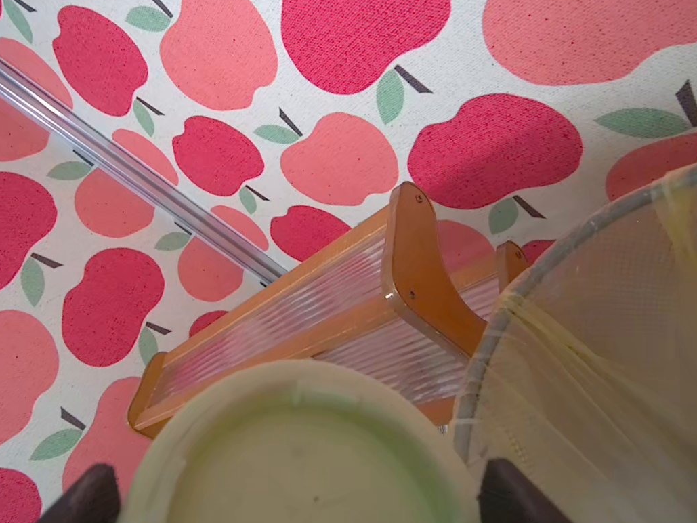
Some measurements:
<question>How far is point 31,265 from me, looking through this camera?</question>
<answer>About 0.649m.</answer>
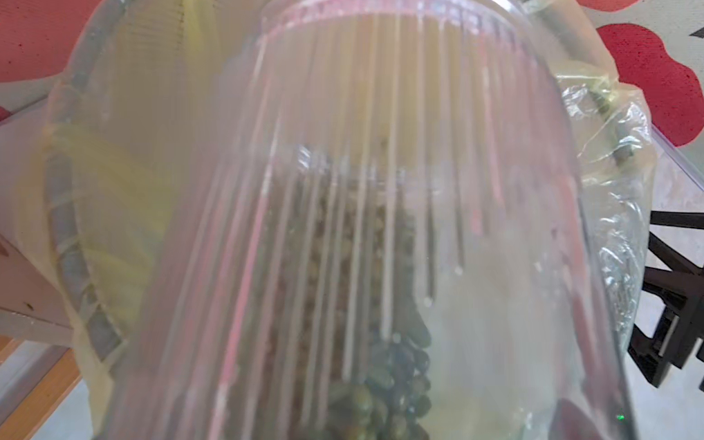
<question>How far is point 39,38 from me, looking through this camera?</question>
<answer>About 0.395m.</answer>
